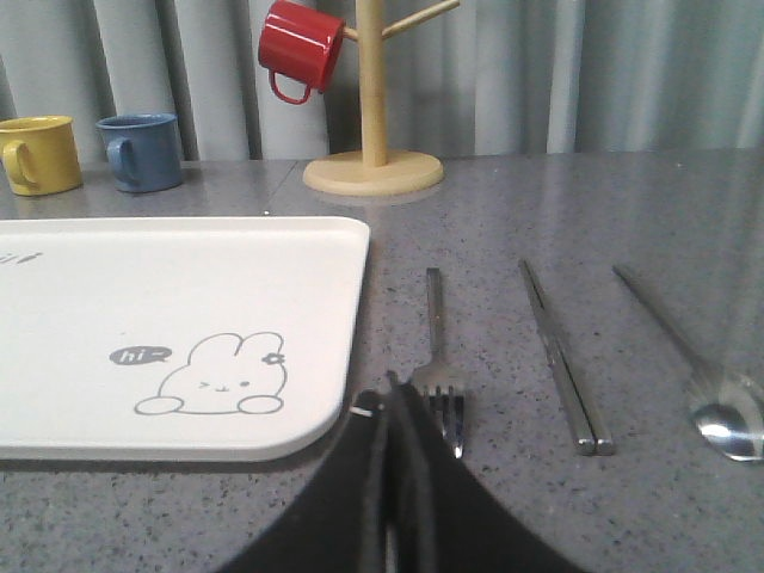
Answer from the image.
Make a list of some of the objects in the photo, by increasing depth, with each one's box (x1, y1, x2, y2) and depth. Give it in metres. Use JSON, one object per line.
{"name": "metal spoon", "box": [612, 266, 764, 462], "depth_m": 0.254}
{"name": "metal fork", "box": [411, 267, 468, 458], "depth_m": 0.264}
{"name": "white tray", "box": [0, 217, 369, 461], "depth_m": 0.320}
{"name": "red mug", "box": [258, 0, 345, 105], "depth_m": 0.547}
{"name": "blue mug", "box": [97, 113, 183, 192], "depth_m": 0.573}
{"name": "yellow mug", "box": [0, 116, 82, 196], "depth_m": 0.575}
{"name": "wooden mug rack", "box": [303, 0, 460, 196], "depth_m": 0.604}

